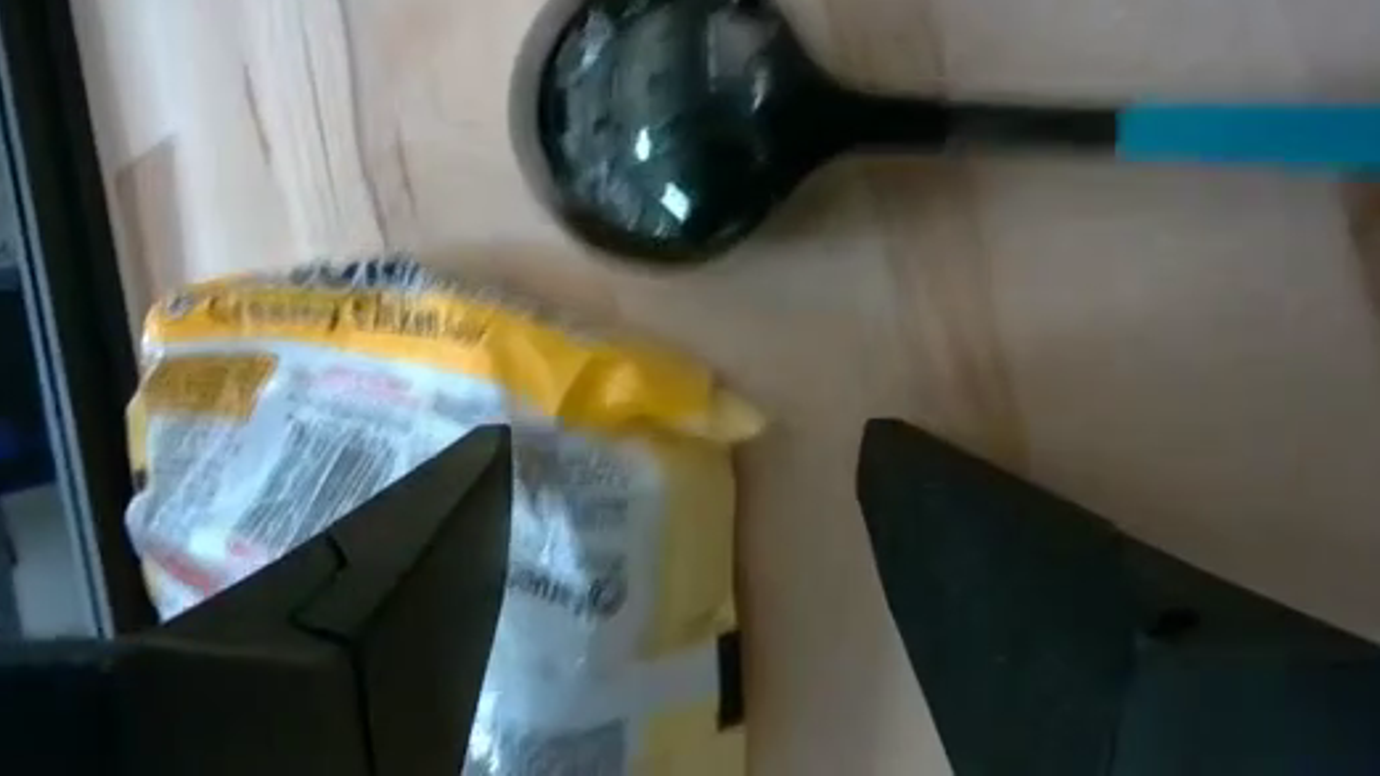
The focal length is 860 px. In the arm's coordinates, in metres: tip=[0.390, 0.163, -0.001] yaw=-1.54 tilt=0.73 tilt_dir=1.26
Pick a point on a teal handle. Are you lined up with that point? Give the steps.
Teal handle: at (1283, 136)
Where the gripper would land if lowered straight down: (704, 452)
Error right in the picture: about 0.057 m
Error up in the picture: about 0.037 m
Picture right, in the arm's axes = (cos(yaw), sin(yaw)) = (cos(-1.54), sin(-1.54)) = (0.031, -1.000)
Picture up, in the arm's axes = (-sin(yaw), cos(yaw)) = (1.000, 0.031)
Move = error right * picture right + error up * picture up = 0.057 * (0.031, -1.000) + 0.037 * (1.000, 0.031) = (0.039, -0.056) m
Goal = tip + move = (0.390, 0.163) + (0.039, -0.056) = (0.429, 0.107) m
Distance to move = sqrt(0.039^2 + (-0.056)^2) = 0.068 m
Lined up (within 0.02 m)? 0.068 >= 0.02, so no
